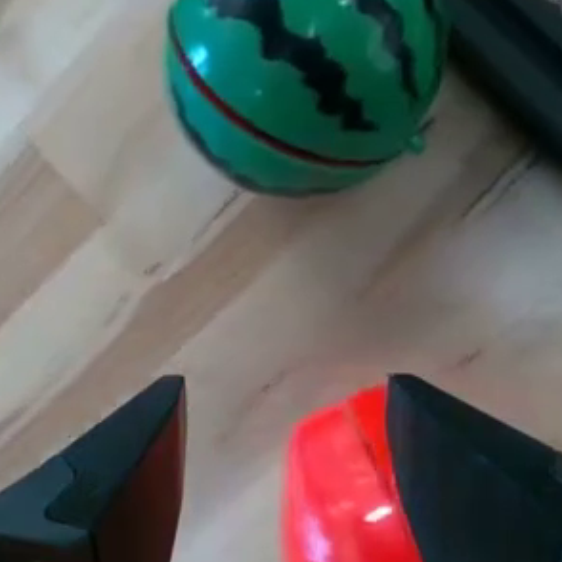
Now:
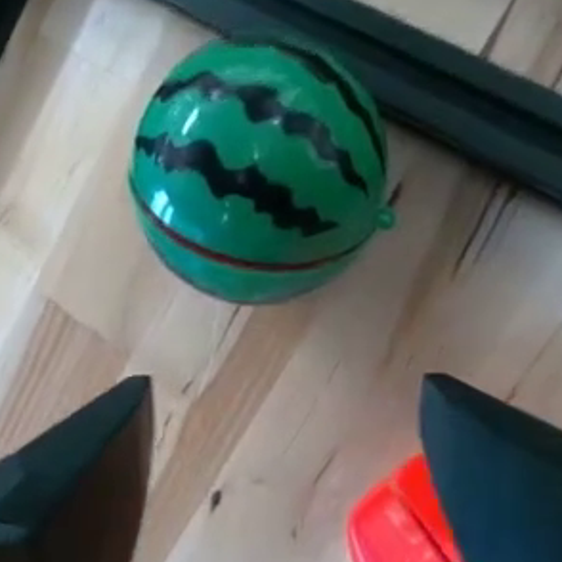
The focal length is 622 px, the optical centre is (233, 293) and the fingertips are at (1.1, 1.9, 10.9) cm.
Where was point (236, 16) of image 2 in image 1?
out of view
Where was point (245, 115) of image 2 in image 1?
out of view
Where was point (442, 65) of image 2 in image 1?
[518, 1]
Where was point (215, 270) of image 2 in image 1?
[234, 139]
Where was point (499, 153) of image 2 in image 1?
[545, 107]
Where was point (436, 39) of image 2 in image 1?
out of view
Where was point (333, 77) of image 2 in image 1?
out of view
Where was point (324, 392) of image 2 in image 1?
[292, 309]
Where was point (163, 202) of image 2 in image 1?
[202, 51]
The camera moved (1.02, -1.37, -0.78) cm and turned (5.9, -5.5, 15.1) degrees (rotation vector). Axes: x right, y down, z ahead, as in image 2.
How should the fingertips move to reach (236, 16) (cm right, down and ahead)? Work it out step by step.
Same point in image 1: out of view, so can't triangulate
Estimated depth ≈ 17.0 cm
Right of the camera = (x − centre x) × depth ÷ focal length = (236 − 233) × 17.0 ÷ 622 = 0.1 cm
Down from the camera = (y − centre y) × depth ÷ focal length = (16 − 293) × 17.0 ÷ 622 = -7.6 cm
From the fingertips = (right, down, depth) − fingertips = (0.1, -7.6, 17.0) − (1.1, 1.9, 10.9) = (-1.0, -9.5, 6.1) cm
If I closed now, would that point be between the fingertips? no
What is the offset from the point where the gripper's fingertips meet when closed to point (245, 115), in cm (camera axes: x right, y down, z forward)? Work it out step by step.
Same point in image 1: out of view, so can't triangulate
Estimated depth ≈ 12.3 cm
Right of the camera = (x − centre x) × depth ÷ focal length = (245 − 233) × 12.3 ÷ 622 = 0.2 cm
Down from the camera = (y − centre y) × depth ÷ focal length = (115 − 293) × 12.3 ÷ 622 = -3.5 cm
From the fingertips = (right, down, depth) − fingertips = (0.2, -3.5, 12.3) − (1.1, 1.9, 10.9) = (-0.9, -5.4, 1.4) cm
If I closed now, would that point be between the fingertips? no
